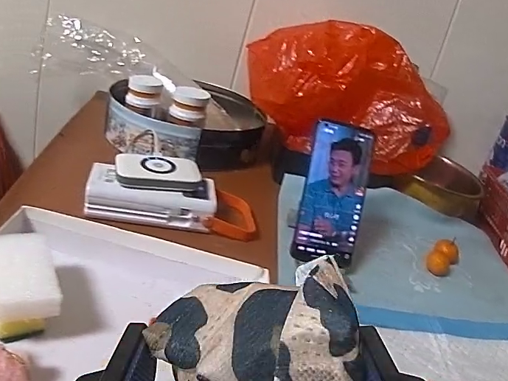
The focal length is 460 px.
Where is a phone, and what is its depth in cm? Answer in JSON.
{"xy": [332, 196], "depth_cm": 50.3}
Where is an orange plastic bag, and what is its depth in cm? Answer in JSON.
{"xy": [344, 86], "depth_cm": 62.8}
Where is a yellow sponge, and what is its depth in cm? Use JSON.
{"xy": [15, 325], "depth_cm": 30.9}
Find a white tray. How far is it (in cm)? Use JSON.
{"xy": [137, 248], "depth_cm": 42.6}
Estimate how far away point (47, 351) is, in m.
0.324
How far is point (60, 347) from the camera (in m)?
0.333
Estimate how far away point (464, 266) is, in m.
0.628
